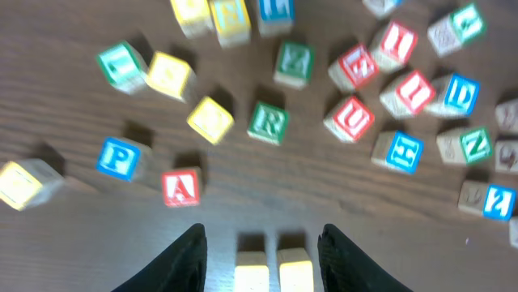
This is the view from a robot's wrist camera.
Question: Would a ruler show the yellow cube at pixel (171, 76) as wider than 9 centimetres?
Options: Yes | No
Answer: No

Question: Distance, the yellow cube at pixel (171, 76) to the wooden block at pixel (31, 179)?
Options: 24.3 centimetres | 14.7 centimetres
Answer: 14.7 centimetres

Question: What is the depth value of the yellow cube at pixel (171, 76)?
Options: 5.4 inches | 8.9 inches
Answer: 8.9 inches

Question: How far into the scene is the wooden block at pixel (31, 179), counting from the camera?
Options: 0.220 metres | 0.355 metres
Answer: 0.220 metres

